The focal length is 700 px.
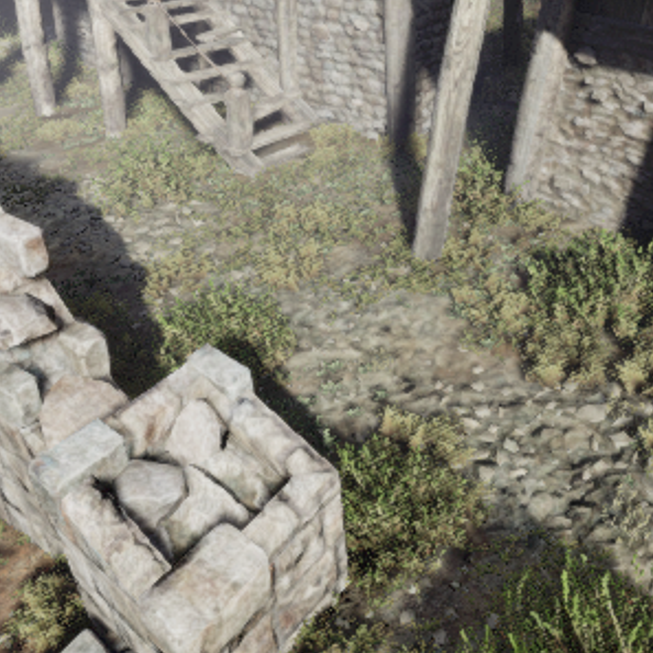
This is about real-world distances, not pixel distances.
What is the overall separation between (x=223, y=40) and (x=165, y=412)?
34.8 feet

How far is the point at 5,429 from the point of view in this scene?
605cm

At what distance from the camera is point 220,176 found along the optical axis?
12.6 m

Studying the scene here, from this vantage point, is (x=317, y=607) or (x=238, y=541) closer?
(x=238, y=541)

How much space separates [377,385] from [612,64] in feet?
17.7

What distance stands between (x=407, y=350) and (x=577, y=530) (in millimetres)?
3101

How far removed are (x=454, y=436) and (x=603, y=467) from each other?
1.38 meters

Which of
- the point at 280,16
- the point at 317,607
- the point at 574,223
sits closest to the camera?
the point at 317,607

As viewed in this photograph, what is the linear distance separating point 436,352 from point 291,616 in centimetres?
365

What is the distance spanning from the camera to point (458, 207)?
10.4 metres

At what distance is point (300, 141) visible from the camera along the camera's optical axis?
13.5m

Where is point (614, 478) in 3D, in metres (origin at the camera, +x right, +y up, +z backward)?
(2.53, -1.31, -6.06)

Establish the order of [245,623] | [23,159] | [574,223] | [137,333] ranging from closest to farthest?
[245,623]
[137,333]
[574,223]
[23,159]

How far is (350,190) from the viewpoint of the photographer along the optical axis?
38.4 feet

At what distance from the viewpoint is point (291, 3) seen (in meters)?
12.7

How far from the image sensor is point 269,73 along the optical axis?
13.9 meters

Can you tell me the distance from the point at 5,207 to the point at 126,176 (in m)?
2.08

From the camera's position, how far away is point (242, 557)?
471 cm

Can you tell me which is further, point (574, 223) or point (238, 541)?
point (574, 223)

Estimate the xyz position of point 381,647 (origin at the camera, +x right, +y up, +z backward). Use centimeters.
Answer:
(44, -218, -531)

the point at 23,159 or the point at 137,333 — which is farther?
the point at 23,159

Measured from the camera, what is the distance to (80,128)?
1523 cm

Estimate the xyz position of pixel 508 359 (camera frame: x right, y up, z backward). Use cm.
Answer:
(210, -35, -790)
